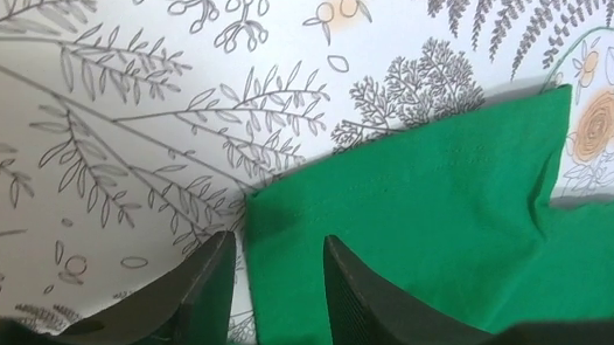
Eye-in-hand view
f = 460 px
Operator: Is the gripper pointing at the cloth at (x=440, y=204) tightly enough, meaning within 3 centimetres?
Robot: no
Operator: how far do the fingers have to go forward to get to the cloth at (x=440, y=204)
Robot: 3.8 centimetres
